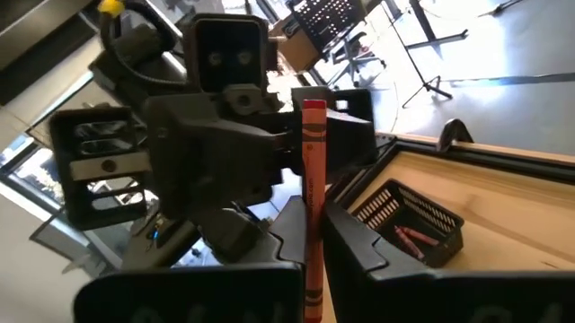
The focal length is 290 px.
Comparing the surface at (x=48, y=91) with the surface at (x=188, y=195), the nearer to the camera is the surface at (x=188, y=195).
A straight line from the red crayon at (x=313, y=179) to the surface at (x=48, y=91) would be 3.35 m long.
The vector from the surface at (x=188, y=195) to the surface at (x=101, y=99) has a length of 3.14 m.
The range from the camera to the red crayon at (x=313, y=179) is 0.10 m.
